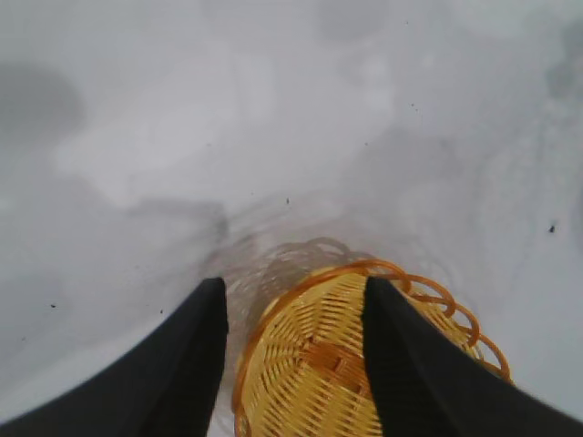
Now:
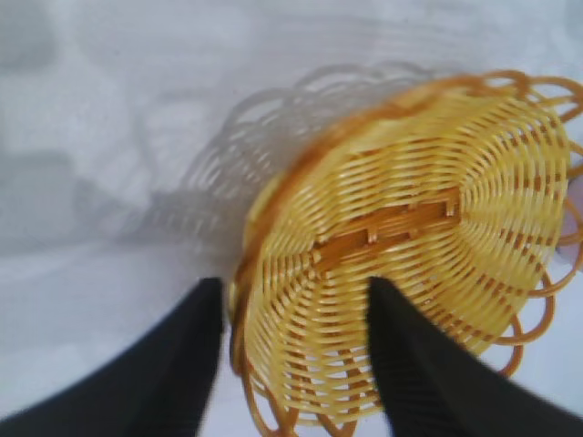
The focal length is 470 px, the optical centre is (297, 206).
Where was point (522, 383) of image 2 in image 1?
on the gripper
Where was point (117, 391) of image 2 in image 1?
on the gripper
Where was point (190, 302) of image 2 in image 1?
on the gripper
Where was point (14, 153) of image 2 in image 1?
[244, 317]
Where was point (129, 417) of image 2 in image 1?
on the gripper
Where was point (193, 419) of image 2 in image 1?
on the gripper
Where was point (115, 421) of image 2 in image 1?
on the gripper
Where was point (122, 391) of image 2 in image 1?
on the gripper
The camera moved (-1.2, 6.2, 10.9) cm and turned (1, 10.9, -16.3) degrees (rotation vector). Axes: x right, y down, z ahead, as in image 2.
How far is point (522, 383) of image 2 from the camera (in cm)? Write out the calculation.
Match in image 1: it moves with the camera, so can't triangulate
Depth by eye ≈ 7.5 cm
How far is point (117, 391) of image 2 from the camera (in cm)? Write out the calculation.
Match in image 1: it moves with the camera, so can't triangulate
Depth by eye ≈ 7.4 cm
